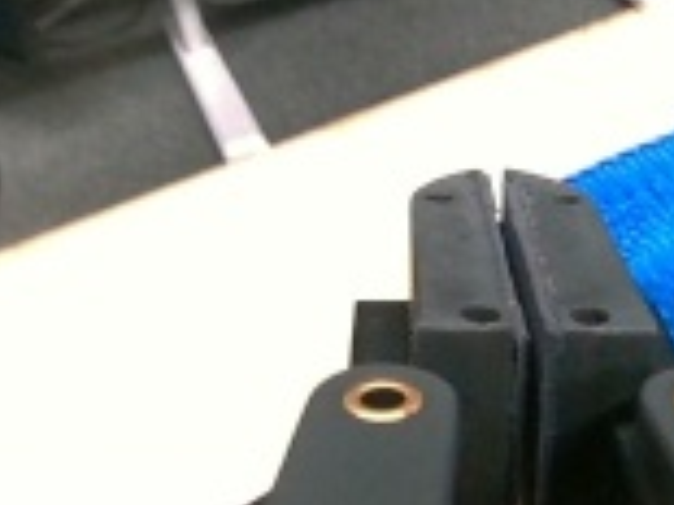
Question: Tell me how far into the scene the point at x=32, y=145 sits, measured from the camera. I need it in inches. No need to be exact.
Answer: 59 in.

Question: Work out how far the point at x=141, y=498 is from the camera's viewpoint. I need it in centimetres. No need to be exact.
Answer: 26 cm.

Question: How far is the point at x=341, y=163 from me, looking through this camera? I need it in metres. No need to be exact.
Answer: 0.35 m.

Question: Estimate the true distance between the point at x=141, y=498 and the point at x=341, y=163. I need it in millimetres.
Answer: 145 mm.

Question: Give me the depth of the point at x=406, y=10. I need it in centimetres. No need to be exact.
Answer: 164 cm.

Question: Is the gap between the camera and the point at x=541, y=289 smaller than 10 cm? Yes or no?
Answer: Yes.

